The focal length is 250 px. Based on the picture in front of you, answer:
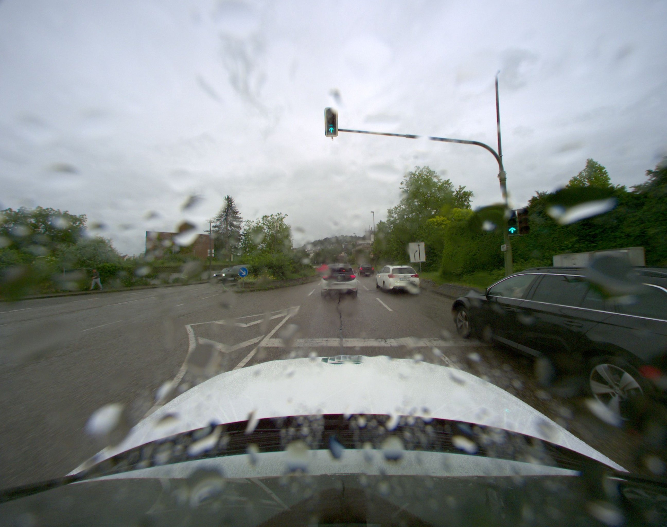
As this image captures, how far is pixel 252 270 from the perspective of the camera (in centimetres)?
1733

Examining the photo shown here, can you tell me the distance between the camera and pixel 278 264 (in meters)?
17.3

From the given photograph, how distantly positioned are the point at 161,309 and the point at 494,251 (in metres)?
13.8

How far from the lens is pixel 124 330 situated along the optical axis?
19.9 ft

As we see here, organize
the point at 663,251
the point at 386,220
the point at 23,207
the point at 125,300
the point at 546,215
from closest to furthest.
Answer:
the point at 663,251 → the point at 546,215 → the point at 125,300 → the point at 386,220 → the point at 23,207

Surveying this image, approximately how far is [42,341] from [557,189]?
49.9 ft

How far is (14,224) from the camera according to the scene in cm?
4261

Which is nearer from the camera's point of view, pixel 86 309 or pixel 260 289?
pixel 86 309

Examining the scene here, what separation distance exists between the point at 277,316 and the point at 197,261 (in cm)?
3013

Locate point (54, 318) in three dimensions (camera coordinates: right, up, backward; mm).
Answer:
(-8745, -1723, -7686)

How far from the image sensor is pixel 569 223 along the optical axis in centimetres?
835

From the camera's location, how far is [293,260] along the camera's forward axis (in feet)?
69.5

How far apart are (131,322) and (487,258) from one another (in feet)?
45.0

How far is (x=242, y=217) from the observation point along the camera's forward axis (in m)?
61.7

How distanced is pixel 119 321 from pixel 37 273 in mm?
21250

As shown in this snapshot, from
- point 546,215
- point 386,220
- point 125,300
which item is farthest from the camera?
point 386,220

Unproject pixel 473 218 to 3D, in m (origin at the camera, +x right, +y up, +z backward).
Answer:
(7.29, 2.34, -13.48)

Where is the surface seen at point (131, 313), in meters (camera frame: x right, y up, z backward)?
(-6.87, -1.70, -8.28)

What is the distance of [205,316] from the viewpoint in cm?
754

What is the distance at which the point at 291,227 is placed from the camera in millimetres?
71383

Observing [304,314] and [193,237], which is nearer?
[304,314]

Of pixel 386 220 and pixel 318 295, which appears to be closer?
pixel 318 295

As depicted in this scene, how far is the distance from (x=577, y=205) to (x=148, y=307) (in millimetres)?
15651
